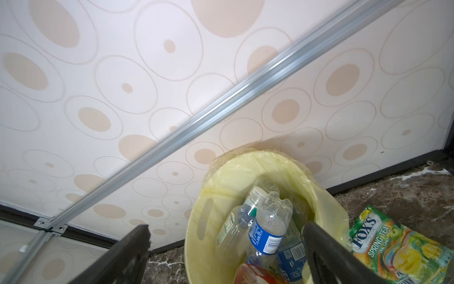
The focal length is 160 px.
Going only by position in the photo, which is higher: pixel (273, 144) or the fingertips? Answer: pixel (273, 144)
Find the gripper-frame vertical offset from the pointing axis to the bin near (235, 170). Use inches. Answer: 6 inches down
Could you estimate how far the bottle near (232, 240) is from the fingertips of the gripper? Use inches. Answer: 11 inches
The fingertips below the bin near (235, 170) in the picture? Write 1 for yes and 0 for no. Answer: 1
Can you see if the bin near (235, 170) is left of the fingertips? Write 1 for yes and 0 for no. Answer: 0
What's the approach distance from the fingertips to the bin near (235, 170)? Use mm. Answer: 259 millimeters
